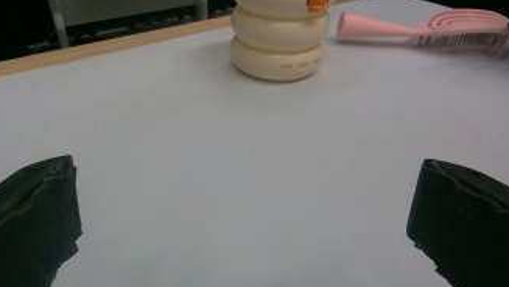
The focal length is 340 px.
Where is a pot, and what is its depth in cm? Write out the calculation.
Pixel: (282, 24)
Opposite edges: (232, 25), (329, 25)
Apparent span = 329 - 232 = 97 px
Actual span ~ 9.6 cm
Distance = focal length * actual span / apparent span = 340 * 9.6 / 97 = 33.6 cm
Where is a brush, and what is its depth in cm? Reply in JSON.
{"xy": [433, 31], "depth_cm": 41.5}
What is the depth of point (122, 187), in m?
0.238
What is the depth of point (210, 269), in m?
0.190
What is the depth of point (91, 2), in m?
1.572
